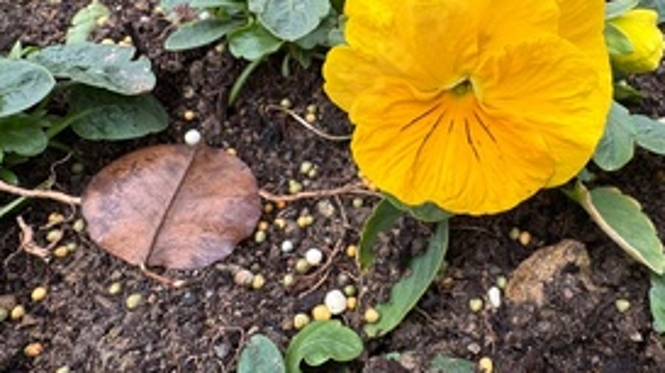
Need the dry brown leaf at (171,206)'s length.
Roughly 4.5 cm
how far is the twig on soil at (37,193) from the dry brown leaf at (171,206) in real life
Roughly 3.4 cm
